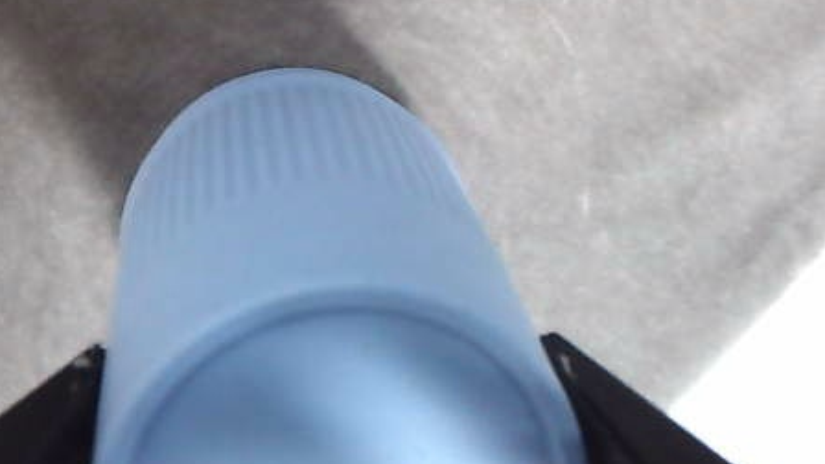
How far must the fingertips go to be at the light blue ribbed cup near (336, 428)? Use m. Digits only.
0.031
